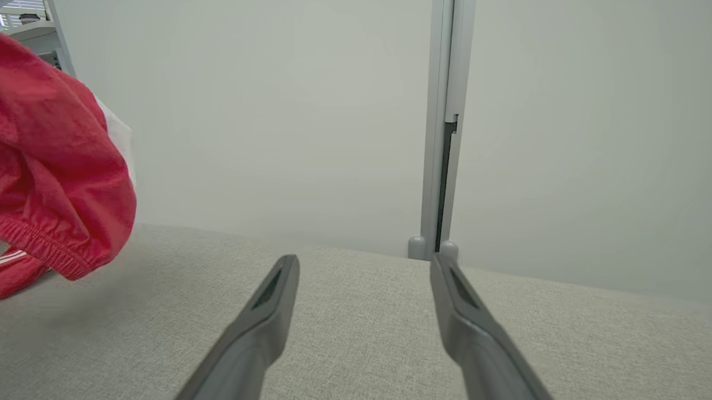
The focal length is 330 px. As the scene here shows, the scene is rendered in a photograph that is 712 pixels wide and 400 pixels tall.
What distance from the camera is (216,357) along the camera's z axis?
0.064m

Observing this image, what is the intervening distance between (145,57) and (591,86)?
0.959 m

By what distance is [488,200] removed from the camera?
25.77 inches

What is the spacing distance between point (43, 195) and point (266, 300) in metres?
0.241

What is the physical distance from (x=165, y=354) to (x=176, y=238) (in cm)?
26.7

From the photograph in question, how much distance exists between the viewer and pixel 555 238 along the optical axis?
24.83 inches

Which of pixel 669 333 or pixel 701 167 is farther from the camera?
pixel 701 167

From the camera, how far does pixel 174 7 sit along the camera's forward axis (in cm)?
75.9

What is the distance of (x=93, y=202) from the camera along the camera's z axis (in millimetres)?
254

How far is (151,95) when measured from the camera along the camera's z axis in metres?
0.867

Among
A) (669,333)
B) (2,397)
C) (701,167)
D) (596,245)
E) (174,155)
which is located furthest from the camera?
(174,155)

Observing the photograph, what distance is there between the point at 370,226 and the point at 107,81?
2.663 feet

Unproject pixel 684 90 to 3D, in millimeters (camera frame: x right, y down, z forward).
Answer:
(505, -170, 493)

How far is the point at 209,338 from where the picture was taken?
0.854 feet

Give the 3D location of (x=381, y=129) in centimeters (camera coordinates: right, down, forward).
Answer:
(5.2, -14.4, 68.7)

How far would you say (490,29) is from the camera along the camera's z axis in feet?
1.849

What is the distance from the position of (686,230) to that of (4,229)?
0.884 m

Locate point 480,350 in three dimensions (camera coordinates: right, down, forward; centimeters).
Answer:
(2.8, 3.3, 6.9)

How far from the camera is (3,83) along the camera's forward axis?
0.686ft

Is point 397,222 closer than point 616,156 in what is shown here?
No

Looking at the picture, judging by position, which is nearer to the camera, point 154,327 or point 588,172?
point 154,327

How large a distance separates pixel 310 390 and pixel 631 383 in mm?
229

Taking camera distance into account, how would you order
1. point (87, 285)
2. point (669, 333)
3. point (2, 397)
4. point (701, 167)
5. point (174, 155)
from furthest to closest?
1. point (174, 155)
2. point (701, 167)
3. point (87, 285)
4. point (669, 333)
5. point (2, 397)
